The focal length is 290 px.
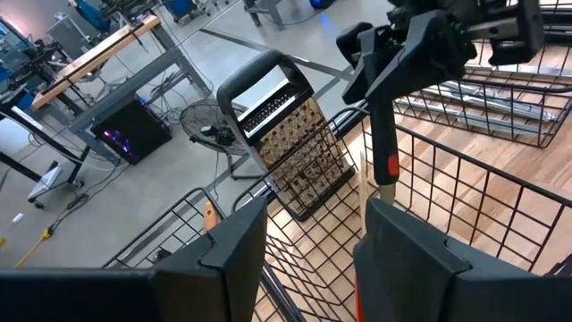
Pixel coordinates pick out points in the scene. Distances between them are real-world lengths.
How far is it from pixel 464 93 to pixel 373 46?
0.313 m

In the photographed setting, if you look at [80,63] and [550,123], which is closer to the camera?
[550,123]

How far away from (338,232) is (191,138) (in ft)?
5.164

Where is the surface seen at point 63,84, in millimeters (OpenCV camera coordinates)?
(-1847, -646, 2350)

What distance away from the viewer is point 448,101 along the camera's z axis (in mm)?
501

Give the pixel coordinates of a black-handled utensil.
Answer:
(383,147)

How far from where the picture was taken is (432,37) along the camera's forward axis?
0.226 metres

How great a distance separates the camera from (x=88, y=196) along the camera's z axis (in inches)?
109.94

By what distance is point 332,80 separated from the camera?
2.271 meters

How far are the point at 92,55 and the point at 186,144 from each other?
104.3 cm

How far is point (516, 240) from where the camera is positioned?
1.073 feet

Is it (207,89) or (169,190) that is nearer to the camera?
(169,190)

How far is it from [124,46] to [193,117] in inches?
49.43

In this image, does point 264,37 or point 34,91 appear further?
point 264,37

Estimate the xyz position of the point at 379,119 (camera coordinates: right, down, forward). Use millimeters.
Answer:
(79, -38, 251)

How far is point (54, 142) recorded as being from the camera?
268.3cm

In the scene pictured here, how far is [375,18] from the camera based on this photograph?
8.463 ft

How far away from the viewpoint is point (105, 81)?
10.491 ft
